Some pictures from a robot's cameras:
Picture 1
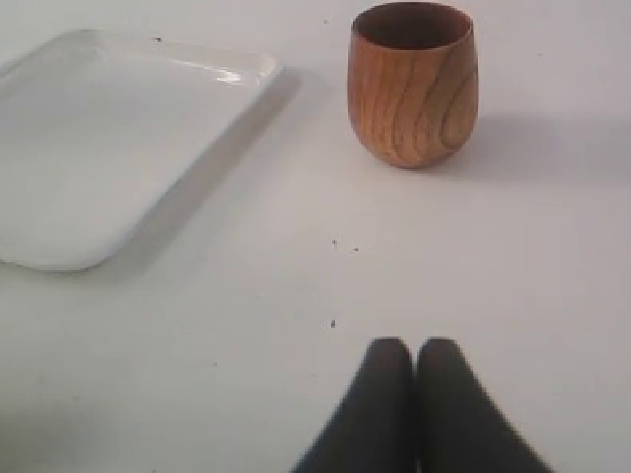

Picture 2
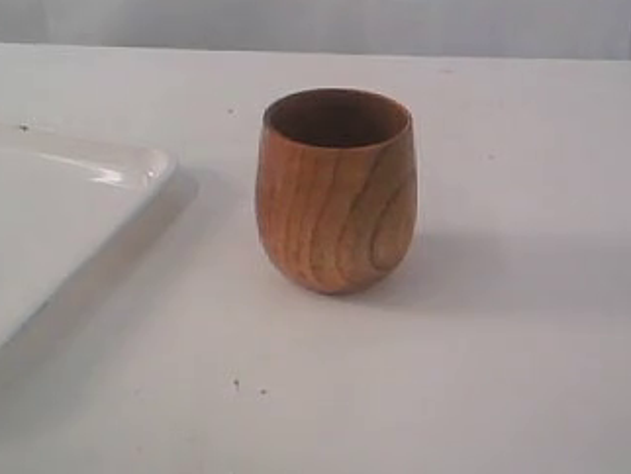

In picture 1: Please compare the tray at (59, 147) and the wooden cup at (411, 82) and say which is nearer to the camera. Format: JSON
{"estimate": "wooden cup"}
